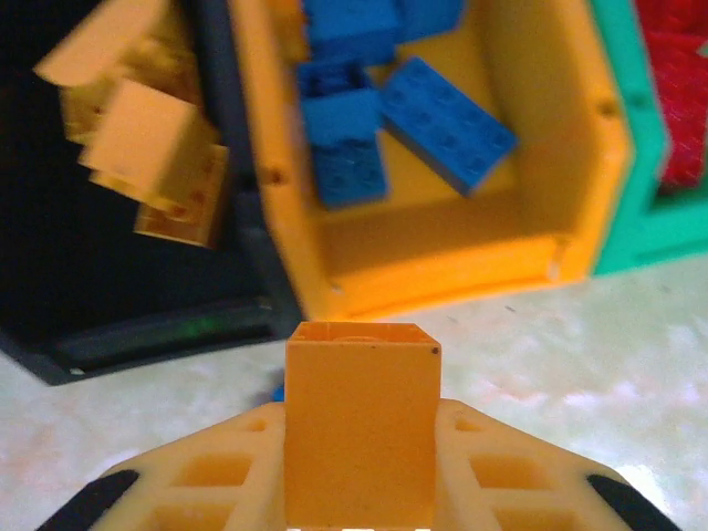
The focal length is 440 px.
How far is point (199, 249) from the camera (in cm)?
22.0
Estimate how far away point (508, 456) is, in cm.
7.1
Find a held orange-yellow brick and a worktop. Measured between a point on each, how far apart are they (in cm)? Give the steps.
Held orange-yellow brick: pixel (357, 426), depth ≈ 8.2 cm
Worktop: pixel (575, 365), depth ≈ 21.3 cm
Gap in the image plane ≈ 11.0 cm
Depth gap = 21.3 − 8.2 = 13.1 cm
Total distance = √(gap in the image plane² + depth gap²) = √(11.0² + 13.1²) = 17.1 cm
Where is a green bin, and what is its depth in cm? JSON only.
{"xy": [625, 199], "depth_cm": 15.6}
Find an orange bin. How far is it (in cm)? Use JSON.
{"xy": [443, 277], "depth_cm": 17.8}
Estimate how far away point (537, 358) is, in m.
0.214
